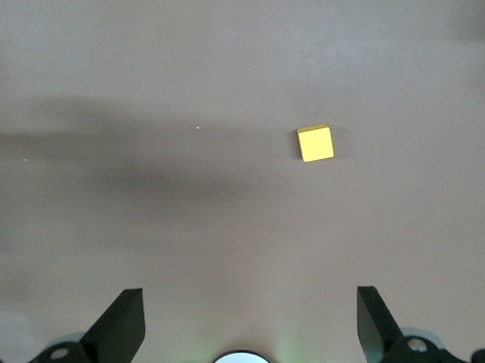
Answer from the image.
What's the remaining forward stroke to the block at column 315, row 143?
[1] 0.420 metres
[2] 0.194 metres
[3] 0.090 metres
1
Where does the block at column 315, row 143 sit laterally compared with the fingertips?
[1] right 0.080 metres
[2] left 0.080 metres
1
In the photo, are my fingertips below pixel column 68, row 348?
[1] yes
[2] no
2
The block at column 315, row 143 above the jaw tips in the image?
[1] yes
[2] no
1
